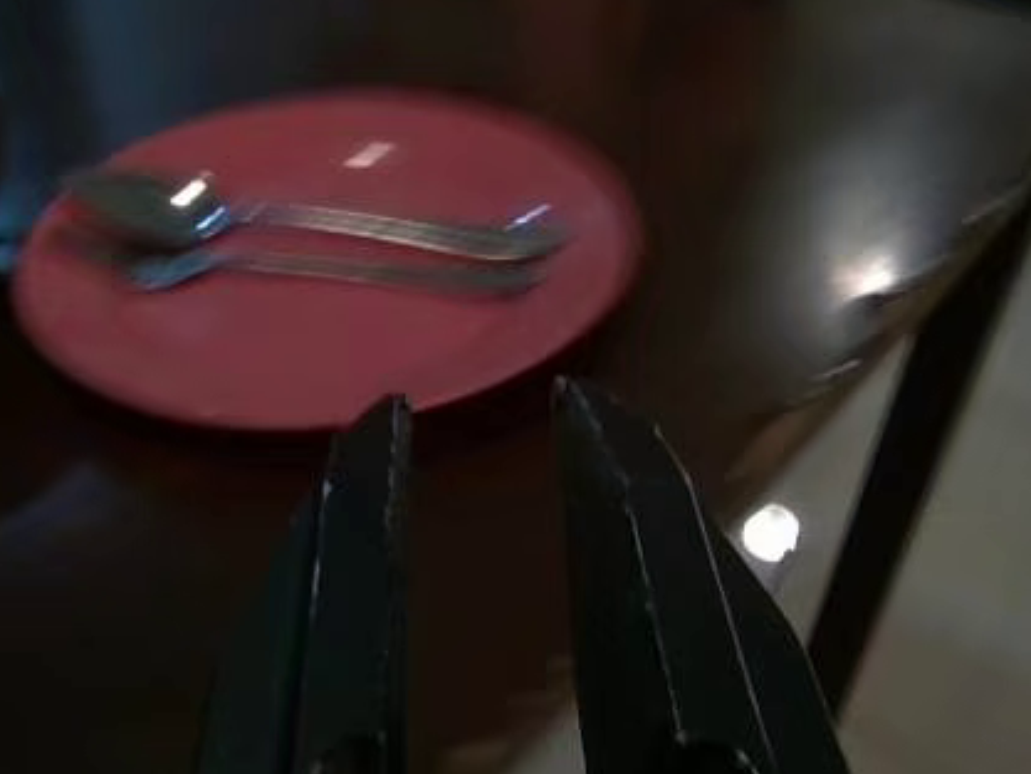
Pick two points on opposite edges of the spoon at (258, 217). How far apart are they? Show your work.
True size ≈ 19.0 cm
Endpoints: (86, 207), (565, 236)
Apparent size = √((565 - 86)² + (236 - 207)²) = 480 px
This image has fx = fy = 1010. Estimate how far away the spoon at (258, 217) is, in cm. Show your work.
Depth = focal length · true size / apparent size = 1010 · 19.0 / 480 = 40.0 cm
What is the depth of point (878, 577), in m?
0.778
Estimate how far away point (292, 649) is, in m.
0.074
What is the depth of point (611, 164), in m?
0.440
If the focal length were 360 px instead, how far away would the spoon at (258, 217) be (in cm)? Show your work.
Depth = focal length · true size / apparent size = 360 · 19.0 / 480 = 14.2 cm
